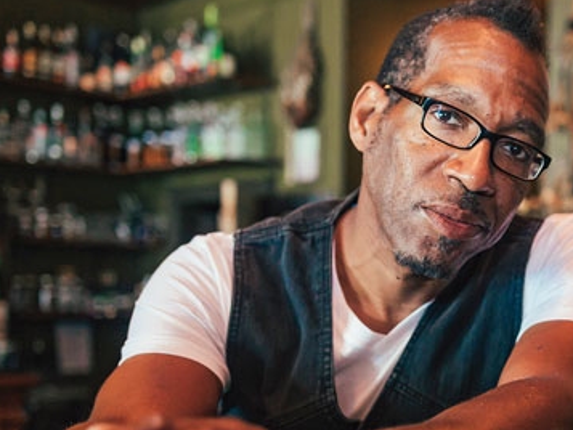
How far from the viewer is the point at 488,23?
143 cm

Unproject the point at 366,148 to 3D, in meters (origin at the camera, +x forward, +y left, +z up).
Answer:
(1.54, -0.12, 0.10)

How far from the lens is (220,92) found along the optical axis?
6901 millimetres

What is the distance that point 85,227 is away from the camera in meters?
7.02

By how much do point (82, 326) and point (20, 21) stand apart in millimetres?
2043

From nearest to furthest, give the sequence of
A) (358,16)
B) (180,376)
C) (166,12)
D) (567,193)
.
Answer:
(180,376) → (567,193) → (358,16) → (166,12)

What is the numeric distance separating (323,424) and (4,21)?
6065mm

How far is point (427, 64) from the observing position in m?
1.44

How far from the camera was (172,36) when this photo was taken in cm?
719

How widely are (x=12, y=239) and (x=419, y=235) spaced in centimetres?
562

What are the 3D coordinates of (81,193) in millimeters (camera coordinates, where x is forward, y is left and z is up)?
(7331, 1405, 139)

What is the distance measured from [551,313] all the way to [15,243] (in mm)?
5842

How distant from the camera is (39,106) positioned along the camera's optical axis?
282 inches

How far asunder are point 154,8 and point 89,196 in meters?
1.43

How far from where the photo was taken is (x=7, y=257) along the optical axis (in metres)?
6.49

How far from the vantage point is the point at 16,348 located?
667 centimetres

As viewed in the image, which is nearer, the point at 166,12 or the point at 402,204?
the point at 402,204

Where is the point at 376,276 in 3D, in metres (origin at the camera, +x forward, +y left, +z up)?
(1.50, -0.13, -0.09)

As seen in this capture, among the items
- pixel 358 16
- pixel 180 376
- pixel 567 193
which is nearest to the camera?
pixel 180 376

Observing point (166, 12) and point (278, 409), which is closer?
point (278, 409)

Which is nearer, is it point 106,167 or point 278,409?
point 278,409

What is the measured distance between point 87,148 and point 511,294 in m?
5.86

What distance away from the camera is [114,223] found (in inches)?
283
